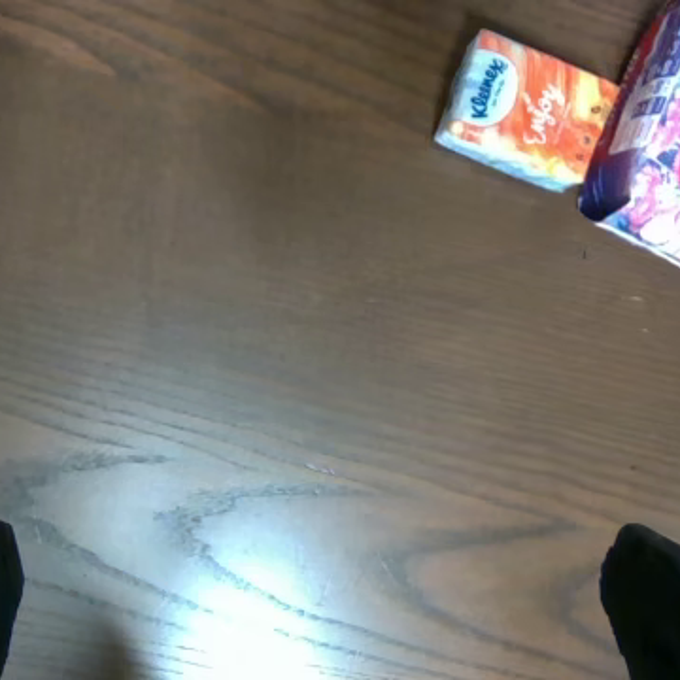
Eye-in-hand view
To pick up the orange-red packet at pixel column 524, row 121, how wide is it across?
Around 7.4 cm, I'd say.

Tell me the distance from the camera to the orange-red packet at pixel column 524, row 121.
About 29.0 cm.

